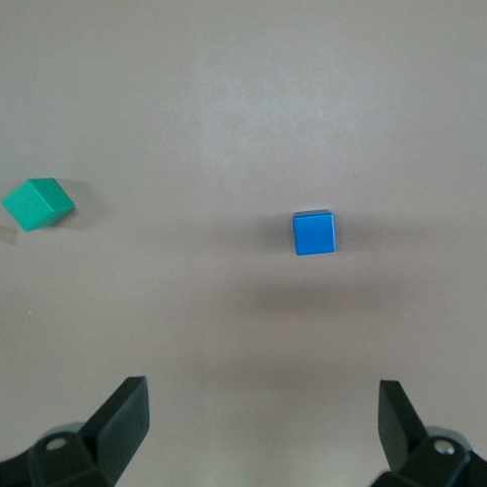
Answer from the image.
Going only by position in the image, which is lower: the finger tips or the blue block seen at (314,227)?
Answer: the finger tips
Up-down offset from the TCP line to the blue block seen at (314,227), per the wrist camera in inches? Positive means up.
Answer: 1.7
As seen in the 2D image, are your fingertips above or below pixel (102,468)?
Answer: above
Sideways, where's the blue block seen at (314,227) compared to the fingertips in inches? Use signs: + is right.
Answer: 1.6
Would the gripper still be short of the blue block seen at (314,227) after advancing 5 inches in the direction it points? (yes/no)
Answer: yes
